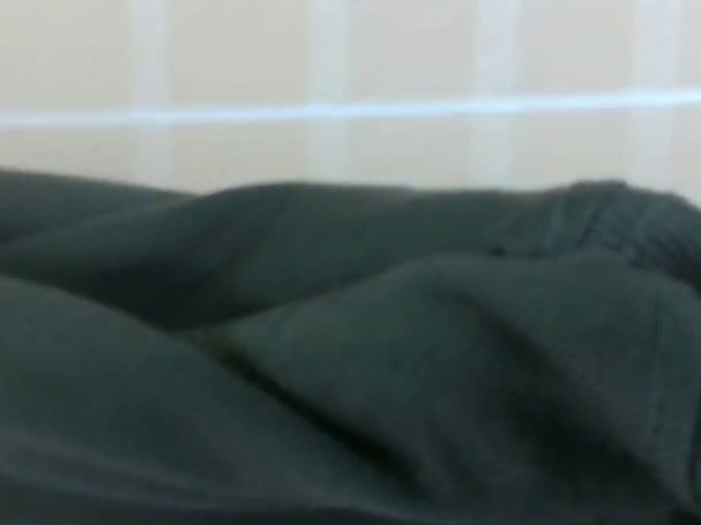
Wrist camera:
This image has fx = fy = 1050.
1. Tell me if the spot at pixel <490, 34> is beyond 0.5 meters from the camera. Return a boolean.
False
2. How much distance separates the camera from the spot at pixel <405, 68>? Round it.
0.29 meters
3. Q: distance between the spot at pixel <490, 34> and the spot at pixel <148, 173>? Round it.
0.10 meters
